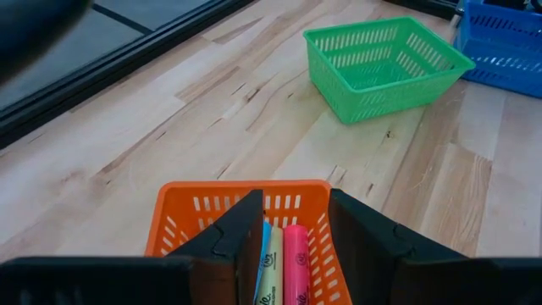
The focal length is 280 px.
Question: Moving the pink marker at [295, 267] toward the orange bin at [177, 215]: is that a move to the left or to the right in this view?
Answer: Left.

Question: Measured directly from the gripper's fingertips, is the yellow marker at [275, 267] more than 20 cm away? (Y/N)
Answer: N.

Question: Moving the yellow marker at [275, 267] toward the orange bin at [177, 215]: up or down, as seen in the picture?
Answer: Up.

Question: Which direction on screen, down or up, brings the orange bin at [177, 215] to the pink marker at [295, 267]?
Answer: Down.

